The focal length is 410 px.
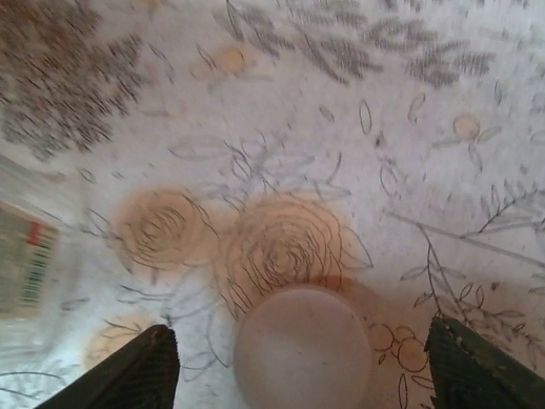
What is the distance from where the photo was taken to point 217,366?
0.122 m

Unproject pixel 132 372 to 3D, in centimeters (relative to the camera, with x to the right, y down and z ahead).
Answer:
(-2.5, 2.9, 7.3)

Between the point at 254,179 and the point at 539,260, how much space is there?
0.094 meters

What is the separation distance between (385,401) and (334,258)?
44 millimetres

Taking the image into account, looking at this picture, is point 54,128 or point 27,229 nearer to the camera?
point 27,229

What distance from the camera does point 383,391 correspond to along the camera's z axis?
115mm

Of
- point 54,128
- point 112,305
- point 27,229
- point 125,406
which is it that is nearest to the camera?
point 125,406

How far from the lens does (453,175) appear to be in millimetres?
132

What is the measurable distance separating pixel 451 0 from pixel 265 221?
112 mm

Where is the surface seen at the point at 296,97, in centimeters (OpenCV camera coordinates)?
(0.9, -3.8, 14.7)

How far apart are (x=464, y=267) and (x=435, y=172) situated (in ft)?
0.105

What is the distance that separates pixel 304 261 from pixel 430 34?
97mm

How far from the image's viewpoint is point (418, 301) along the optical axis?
0.122 m

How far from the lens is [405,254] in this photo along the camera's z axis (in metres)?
0.126

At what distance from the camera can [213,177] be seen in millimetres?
141

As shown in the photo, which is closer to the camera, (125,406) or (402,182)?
(125,406)

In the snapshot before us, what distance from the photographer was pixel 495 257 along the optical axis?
0.404 ft

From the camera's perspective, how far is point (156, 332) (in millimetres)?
87

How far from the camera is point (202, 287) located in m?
0.130

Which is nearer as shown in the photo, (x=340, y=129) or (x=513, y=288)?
(x=513, y=288)

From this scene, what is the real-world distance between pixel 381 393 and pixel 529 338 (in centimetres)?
4.7

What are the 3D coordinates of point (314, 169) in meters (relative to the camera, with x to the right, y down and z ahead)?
(0.014, -0.012, 0.138)

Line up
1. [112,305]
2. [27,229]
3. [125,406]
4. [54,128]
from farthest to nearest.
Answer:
[54,128], [112,305], [27,229], [125,406]
